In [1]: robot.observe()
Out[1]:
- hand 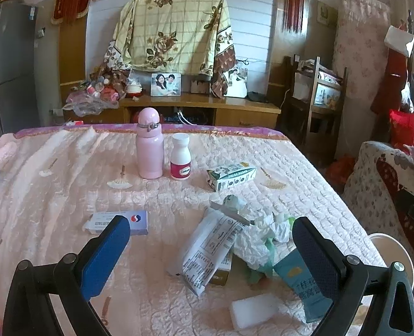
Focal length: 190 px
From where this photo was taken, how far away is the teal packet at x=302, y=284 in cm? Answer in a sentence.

The camera is 19.8 centimeters from the teal packet at x=302, y=284.

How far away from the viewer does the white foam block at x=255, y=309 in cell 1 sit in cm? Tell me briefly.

Around 18.8 centimeters.

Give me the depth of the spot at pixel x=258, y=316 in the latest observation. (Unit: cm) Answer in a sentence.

It's roughly 17.9 centimeters from the lens.

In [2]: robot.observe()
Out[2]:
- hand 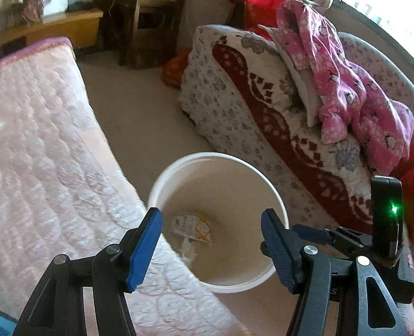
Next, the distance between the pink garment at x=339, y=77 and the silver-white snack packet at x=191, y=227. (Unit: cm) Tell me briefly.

Estimated: 63.1 centimeters.

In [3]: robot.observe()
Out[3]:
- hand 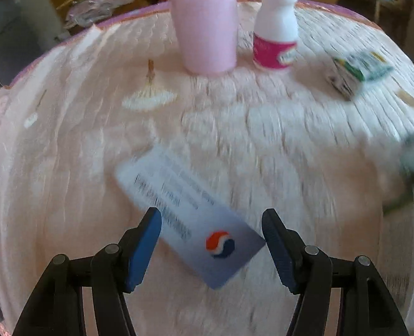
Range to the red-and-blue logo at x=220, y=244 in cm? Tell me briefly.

12.5 centimeters from the camera.

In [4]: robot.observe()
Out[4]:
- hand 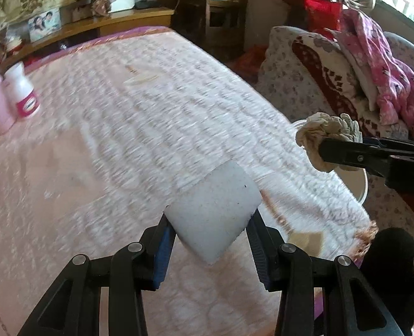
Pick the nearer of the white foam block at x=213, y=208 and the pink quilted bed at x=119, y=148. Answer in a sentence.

The white foam block sits closer.

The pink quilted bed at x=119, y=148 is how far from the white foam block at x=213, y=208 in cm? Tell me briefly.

Best guess: 17.9 centimeters.

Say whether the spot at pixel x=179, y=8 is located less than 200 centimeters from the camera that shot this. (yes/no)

Yes.

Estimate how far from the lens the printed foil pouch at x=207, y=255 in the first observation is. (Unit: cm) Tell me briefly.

Estimated at 23.0 centimeters.

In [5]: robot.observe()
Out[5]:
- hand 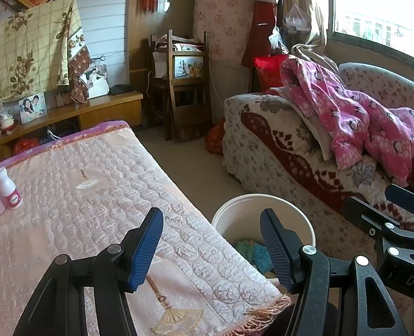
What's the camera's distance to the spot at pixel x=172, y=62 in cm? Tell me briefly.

About 128.5 centimeters from the camera.

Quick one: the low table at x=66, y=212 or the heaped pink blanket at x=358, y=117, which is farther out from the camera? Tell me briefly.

Probably the heaped pink blanket.

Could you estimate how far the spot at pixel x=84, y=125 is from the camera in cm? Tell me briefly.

Maybe 122.6 centimeters.

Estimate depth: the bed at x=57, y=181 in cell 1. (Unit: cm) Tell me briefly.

Roughly 40.4 centimeters.

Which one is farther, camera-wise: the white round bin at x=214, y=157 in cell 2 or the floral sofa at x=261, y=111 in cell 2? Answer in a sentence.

The floral sofa is farther.

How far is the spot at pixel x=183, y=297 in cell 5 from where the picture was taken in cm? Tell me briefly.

Maybe 22.4 centimeters.

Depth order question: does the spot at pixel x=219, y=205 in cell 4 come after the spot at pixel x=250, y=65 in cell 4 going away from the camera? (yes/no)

No.

